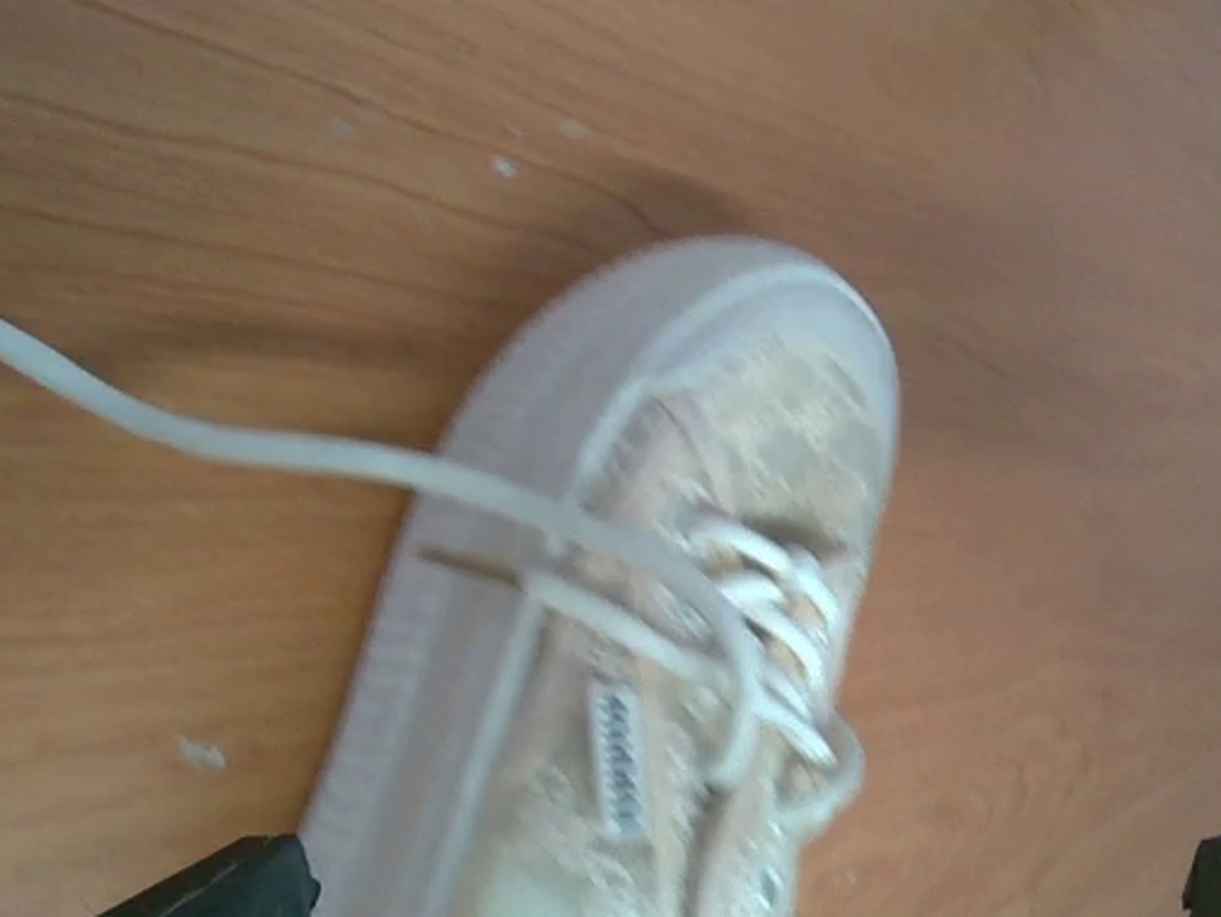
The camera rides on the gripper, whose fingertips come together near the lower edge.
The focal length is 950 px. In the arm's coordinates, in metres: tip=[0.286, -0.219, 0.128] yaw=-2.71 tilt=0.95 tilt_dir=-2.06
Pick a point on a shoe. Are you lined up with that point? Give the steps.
Shoe: at (592, 756)
Where the gripper would land if lowered straight down: (280, 775)
Gap right in the picture ~ 0.026 m
Gap up in the picture ~ 0.007 m
Picture right, in the arm's axes = (cos(yaw), sin(yaw)) = (cos(-2.71), sin(-2.71)) = (-0.908, -0.418)
Picture up, in the arm's axes = (-sin(yaw), cos(yaw)) = (0.418, -0.908)
Move = gap right * picture right + gap up * picture up = 0.026 * (-0.908, -0.418) + 0.007 * (0.418, -0.908) = (-0.021, -0.017) m
Goal = tip + move = (0.286, -0.219) + (-0.021, -0.017) = (0.265, -0.236) m
Length of the move = sqrt((-0.021)**2 + (-0.017)**2) = 0.027 m
Lined up (within 0.02 m)? 0.027 >= 0.02, so no
